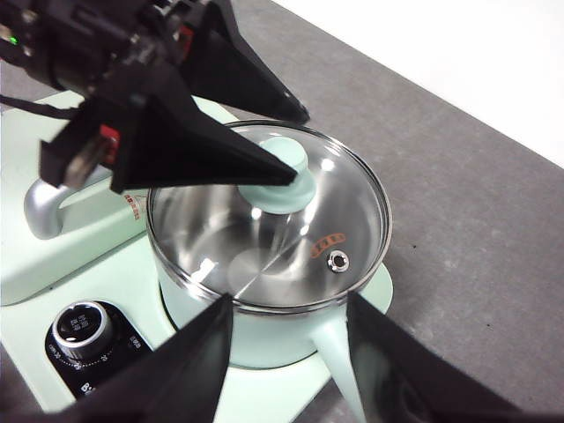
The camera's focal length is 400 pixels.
Q1. Quick one: the spot at pixel x=207, y=359 nearer the lens than the spot at pixel x=267, y=179? (yes/no)
A1. Yes

Q2. Is it the case that the spot at pixel x=8, y=28 is closer to the camera than the spot at pixel x=435, y=214? (yes/no)
A2. Yes

Q3. What's the camera depth reading for the spot at pixel x=246, y=383? Round it.
A3. 0.27 m

